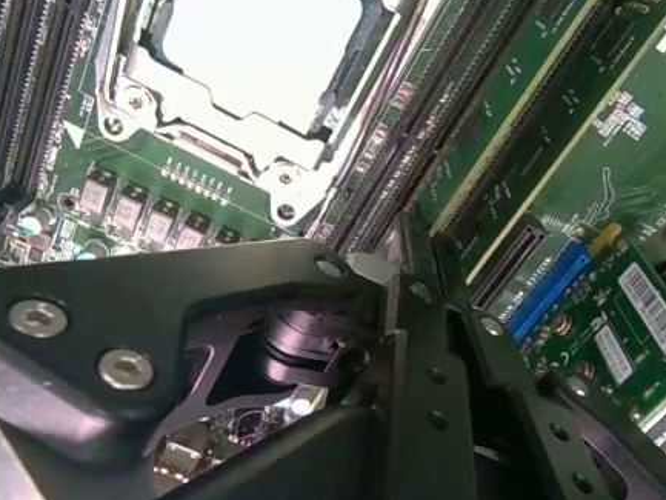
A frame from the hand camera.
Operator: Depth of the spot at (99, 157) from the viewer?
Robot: Approx. 191 mm.
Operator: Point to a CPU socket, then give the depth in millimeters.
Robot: (269, 25), 161 mm
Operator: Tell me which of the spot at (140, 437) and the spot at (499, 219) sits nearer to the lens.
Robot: The spot at (140, 437).
